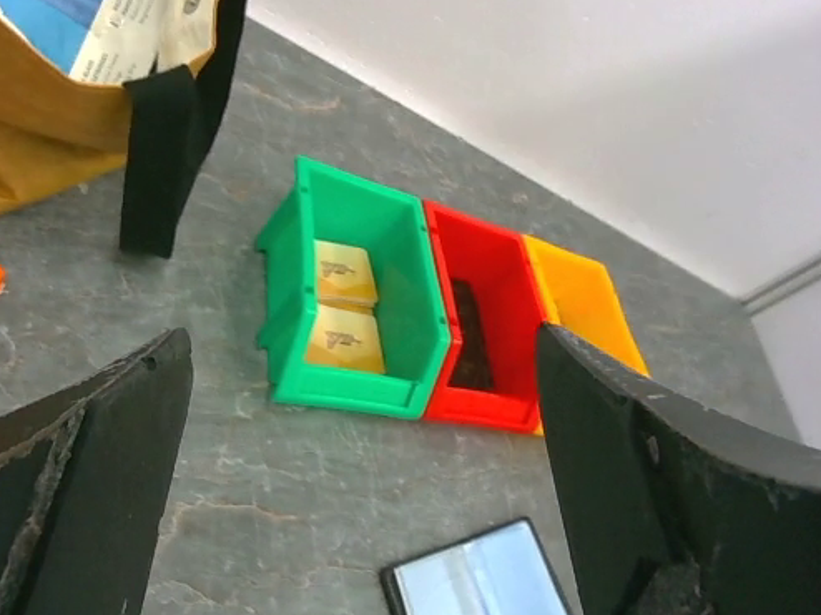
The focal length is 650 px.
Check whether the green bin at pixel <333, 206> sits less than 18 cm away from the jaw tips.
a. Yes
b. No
b
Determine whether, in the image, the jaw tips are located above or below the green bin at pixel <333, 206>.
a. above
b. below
b
